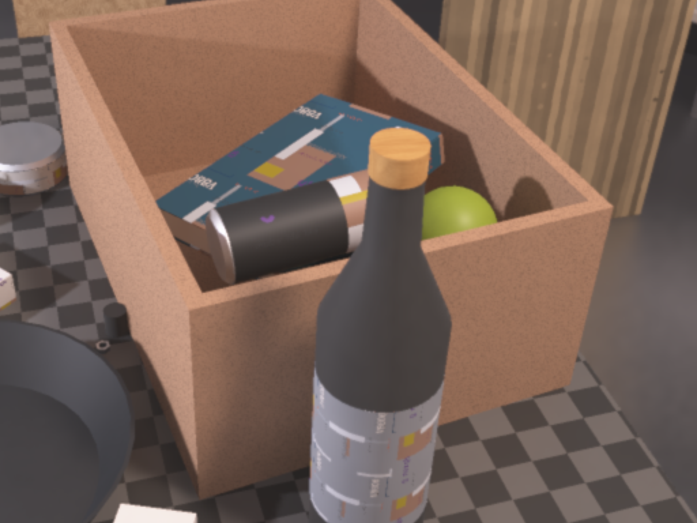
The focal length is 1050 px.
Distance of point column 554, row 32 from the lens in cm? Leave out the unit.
208.4
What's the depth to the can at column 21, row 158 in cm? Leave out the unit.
96.9
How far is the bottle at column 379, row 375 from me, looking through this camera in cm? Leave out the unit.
56.5
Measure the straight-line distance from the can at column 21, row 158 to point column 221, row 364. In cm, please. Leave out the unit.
42.1
